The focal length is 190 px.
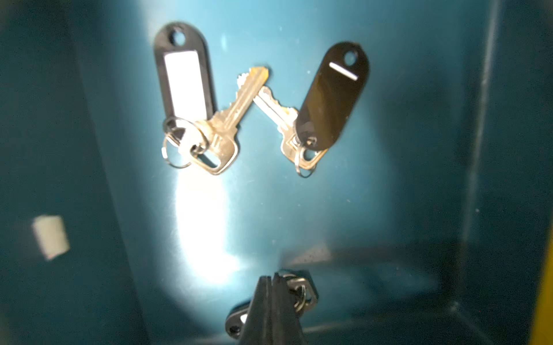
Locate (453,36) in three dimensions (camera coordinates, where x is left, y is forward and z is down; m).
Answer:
(-0.087, 0.092, -0.061)

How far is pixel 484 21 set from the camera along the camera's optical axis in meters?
0.09

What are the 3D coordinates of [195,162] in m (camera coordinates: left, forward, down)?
(0.036, 0.093, -0.005)

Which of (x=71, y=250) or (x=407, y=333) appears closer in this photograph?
(x=71, y=250)

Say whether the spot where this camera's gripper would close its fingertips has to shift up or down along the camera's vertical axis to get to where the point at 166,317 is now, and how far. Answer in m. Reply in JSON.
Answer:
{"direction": "down", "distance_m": 0.029}

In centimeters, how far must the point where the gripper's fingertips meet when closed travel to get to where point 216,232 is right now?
3.8

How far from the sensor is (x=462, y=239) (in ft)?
0.36

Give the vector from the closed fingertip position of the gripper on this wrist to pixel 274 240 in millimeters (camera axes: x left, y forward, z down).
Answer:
(-2, 13, -16)

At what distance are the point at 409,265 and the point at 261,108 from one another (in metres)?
0.12

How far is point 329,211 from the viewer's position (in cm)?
10.6

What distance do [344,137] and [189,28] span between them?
3.37 inches

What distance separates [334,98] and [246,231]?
7.8cm

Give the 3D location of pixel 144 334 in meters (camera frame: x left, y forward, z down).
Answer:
(0.075, 0.116, 0.090)

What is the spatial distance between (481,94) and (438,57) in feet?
0.09

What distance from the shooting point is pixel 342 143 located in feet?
0.33

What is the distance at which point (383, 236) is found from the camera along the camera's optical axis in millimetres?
111

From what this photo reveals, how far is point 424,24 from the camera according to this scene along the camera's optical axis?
0.09 m

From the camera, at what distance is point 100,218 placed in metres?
0.09

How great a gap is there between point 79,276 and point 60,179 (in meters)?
0.04

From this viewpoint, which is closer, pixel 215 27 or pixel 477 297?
pixel 215 27

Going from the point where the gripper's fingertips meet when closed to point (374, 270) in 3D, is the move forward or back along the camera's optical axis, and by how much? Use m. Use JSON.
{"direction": "forward", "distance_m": 0.019}

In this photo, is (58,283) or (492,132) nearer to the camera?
(58,283)

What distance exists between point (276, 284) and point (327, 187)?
0.168 feet

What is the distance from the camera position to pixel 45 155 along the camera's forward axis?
0.242ft

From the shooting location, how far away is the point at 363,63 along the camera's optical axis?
0.294 ft
